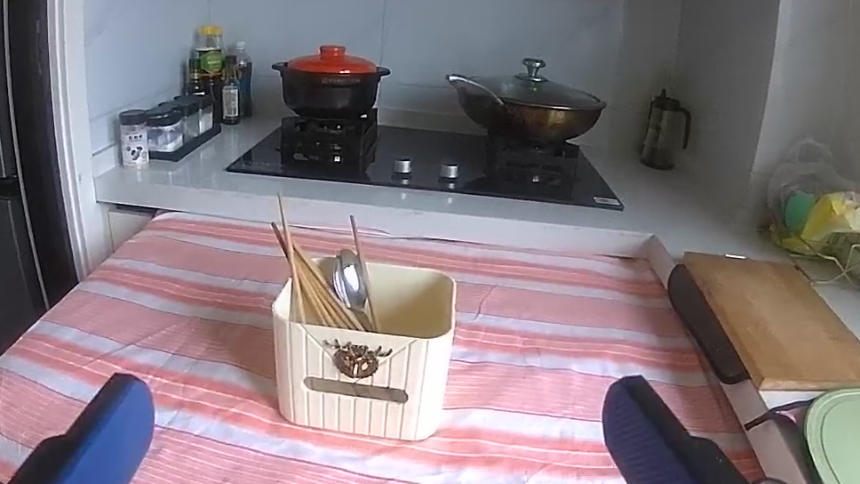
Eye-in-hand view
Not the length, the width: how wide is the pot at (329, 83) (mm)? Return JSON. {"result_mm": 212}
